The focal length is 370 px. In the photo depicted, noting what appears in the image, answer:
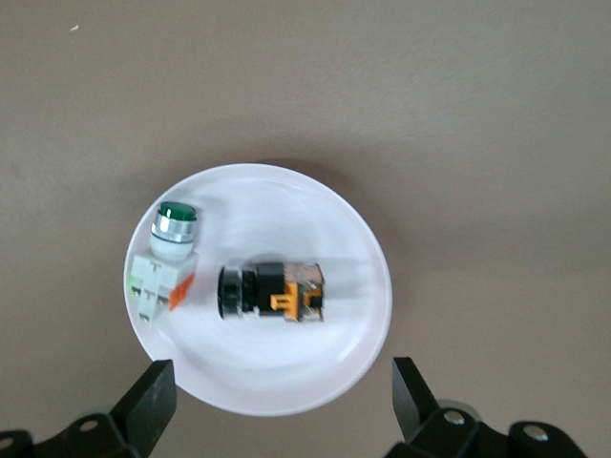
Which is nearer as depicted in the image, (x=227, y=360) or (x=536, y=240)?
(x=536, y=240)

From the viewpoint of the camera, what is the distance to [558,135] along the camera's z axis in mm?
232

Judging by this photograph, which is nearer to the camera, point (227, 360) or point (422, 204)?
point (422, 204)

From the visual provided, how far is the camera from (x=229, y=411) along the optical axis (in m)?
0.299

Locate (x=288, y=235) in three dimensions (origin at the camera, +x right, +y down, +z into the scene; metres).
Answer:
(-0.013, 0.003, 0.258)

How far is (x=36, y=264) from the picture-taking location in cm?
28.0

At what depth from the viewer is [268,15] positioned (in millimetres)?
228

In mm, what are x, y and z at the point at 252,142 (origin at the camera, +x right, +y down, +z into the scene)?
(-37, -59, 248)

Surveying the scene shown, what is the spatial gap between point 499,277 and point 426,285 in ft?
0.166

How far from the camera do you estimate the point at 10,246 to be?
0.278 metres

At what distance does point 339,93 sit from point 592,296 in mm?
223

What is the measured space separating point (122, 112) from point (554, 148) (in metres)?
0.285

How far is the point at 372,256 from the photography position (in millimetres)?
252

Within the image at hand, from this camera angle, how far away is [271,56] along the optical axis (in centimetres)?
23.4

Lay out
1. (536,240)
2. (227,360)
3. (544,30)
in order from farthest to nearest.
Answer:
(227,360) > (536,240) > (544,30)

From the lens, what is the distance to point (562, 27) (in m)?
0.218

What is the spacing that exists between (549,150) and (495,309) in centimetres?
11.3

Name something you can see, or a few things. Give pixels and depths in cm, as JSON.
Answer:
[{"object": "orange switch", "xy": [272, 291], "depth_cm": 23.4}, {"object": "small white-and-green component", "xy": [163, 262], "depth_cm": 23.6}, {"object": "pink plate", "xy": [315, 219], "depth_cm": 25.3}]
